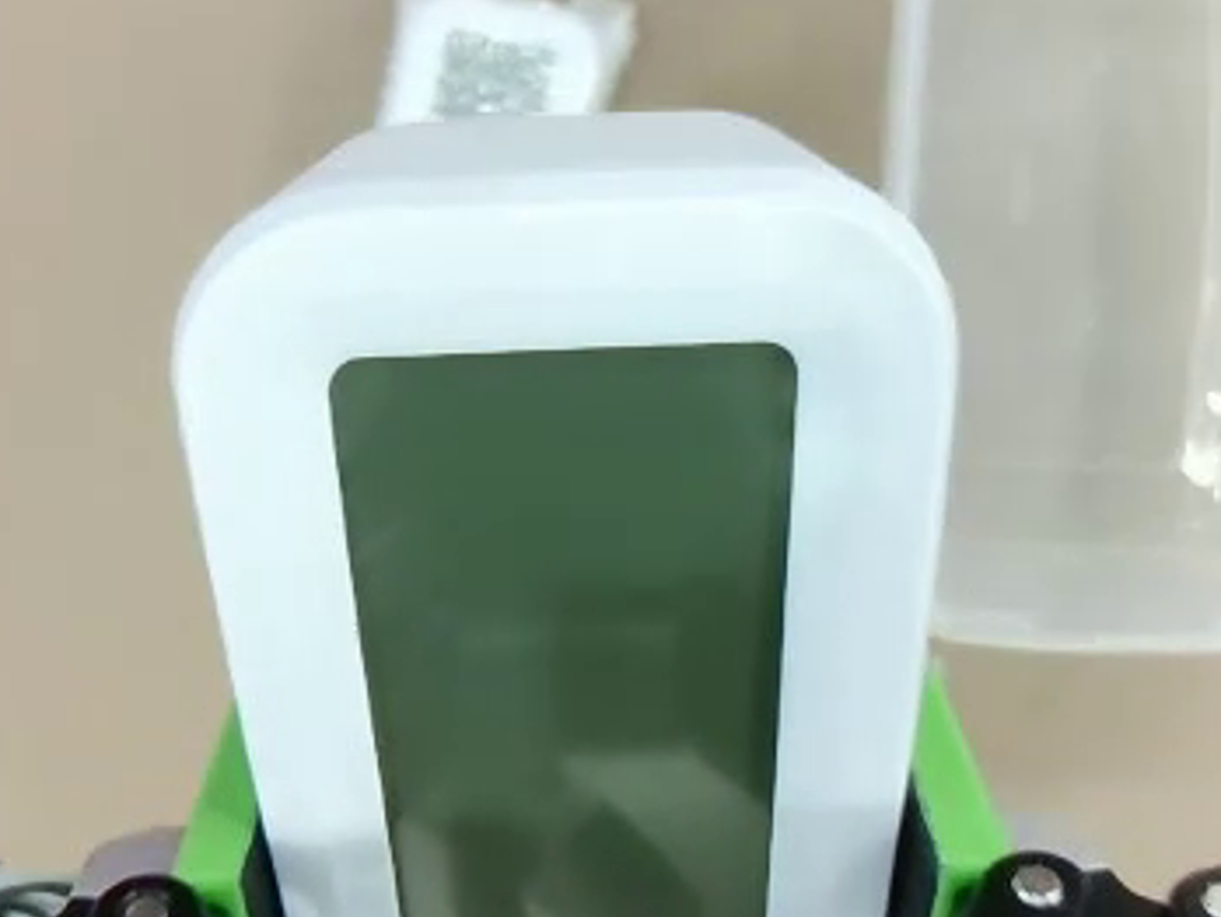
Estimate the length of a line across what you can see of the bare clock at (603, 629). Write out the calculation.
True span ≈ 6.1 cm
Endpoints: (224, 638), (923, 623)
Apparent span = √((923 − 224)² + (638 − 623)²) = 699 px
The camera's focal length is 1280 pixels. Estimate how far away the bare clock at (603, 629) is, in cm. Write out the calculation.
Depth = focal length × true span / apparent span = 1280 × 6.1 / 699 = 11.2 cm
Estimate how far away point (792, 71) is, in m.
0.51
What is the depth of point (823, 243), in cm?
9.5
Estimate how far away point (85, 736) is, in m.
0.56
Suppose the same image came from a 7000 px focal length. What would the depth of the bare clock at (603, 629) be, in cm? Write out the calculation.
Depth = focal length × true span / apparent span = 7000 × 6.1 / 699 = 61.1 cm
